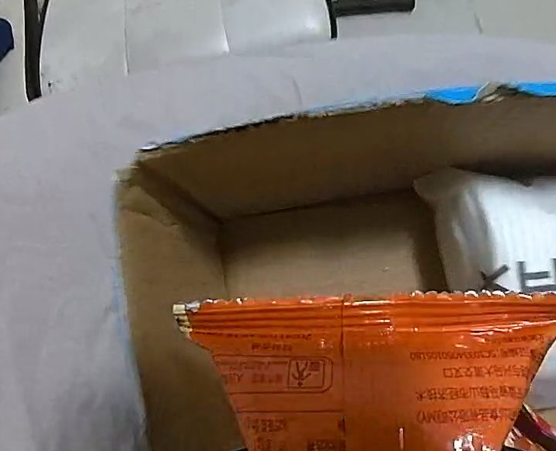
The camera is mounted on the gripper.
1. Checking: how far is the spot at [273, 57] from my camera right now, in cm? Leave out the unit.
24.6
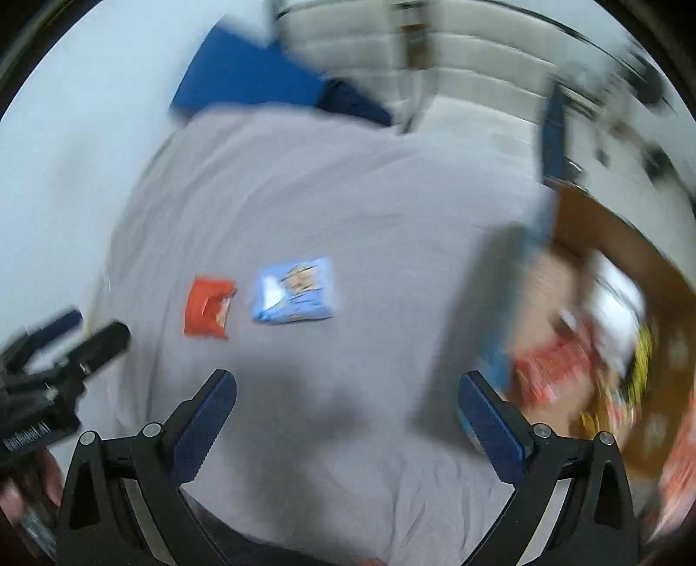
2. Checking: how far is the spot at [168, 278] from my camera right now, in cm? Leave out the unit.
38.0
